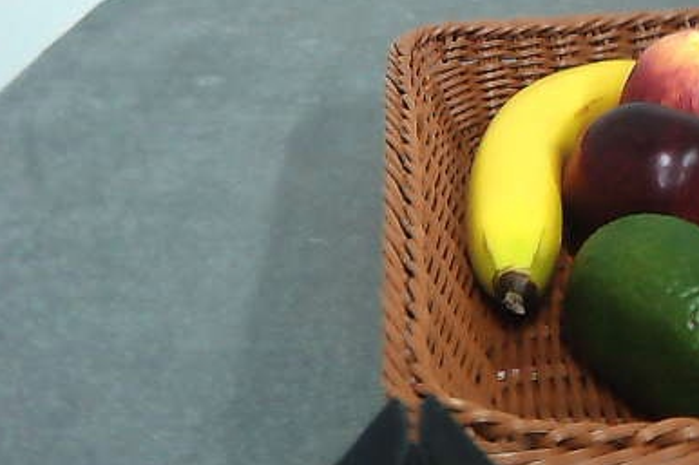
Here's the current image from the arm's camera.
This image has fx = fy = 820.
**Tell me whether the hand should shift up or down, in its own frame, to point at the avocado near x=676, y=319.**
Down.

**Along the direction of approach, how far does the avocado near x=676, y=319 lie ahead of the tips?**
Approx. 10.7 centimeters.

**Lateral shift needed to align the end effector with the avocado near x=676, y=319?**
7.4 centimeters to the right.

